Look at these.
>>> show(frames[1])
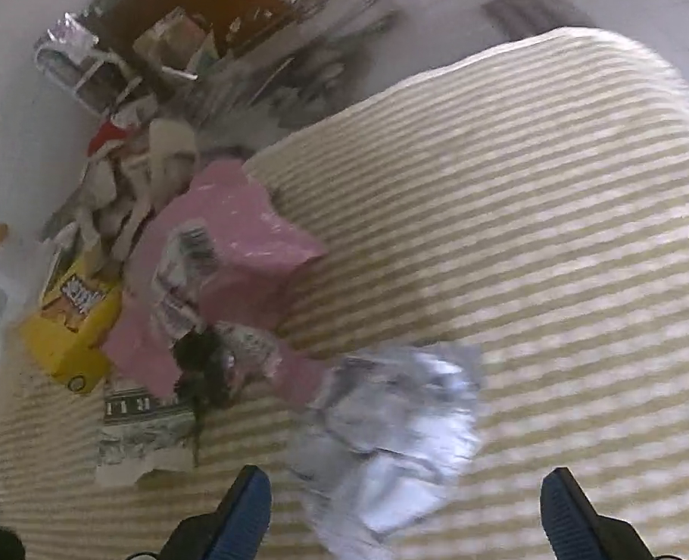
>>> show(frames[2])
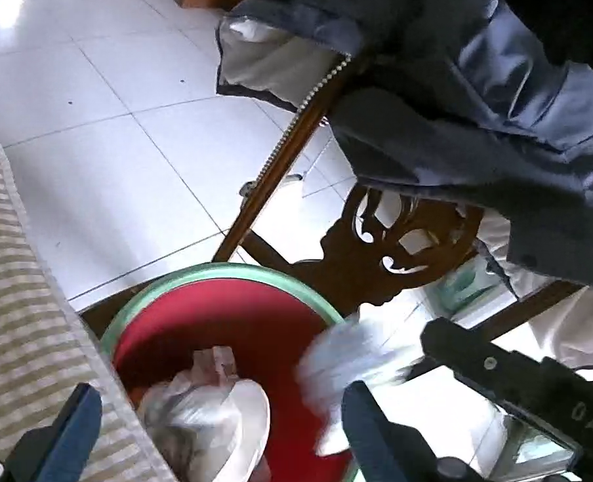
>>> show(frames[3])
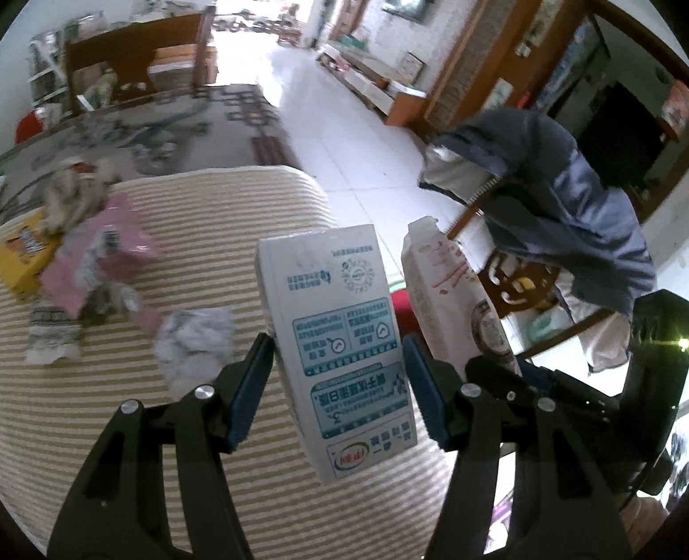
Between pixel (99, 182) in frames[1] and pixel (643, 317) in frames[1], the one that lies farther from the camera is pixel (99, 182) in frames[1].
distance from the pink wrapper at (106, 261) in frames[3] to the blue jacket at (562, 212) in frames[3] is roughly 607 mm
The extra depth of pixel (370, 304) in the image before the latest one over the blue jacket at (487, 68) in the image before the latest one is 234 mm.
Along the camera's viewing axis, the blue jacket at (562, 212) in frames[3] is 351 mm out.
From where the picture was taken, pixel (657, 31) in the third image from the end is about 1176 mm away.
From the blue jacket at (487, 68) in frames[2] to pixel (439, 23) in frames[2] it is 64 mm.
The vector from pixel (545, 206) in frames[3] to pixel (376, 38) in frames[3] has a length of 3286 mm.
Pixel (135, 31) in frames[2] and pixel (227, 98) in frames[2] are 630 mm apart.
